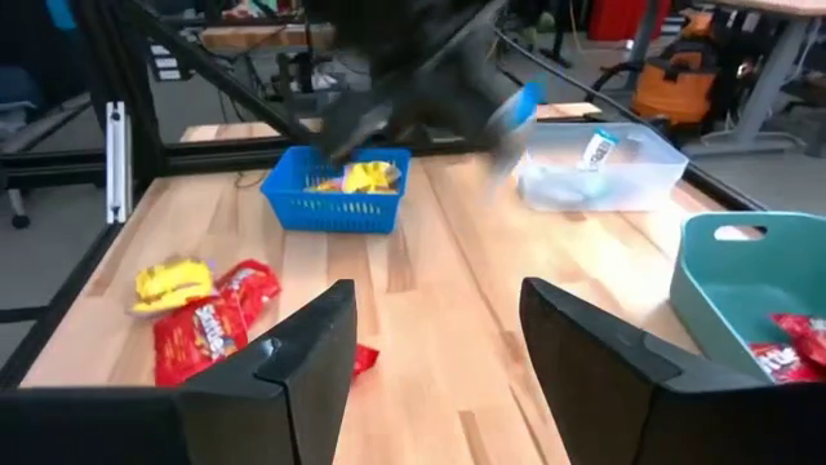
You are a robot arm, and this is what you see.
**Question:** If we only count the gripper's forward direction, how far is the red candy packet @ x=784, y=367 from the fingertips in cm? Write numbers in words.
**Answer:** fifteen centimetres

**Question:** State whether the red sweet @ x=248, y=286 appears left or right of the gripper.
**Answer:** left

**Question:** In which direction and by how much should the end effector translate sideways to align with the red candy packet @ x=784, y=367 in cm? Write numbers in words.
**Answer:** twenty-six centimetres right

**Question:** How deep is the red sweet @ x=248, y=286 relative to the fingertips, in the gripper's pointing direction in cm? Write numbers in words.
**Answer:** twenty-four centimetres

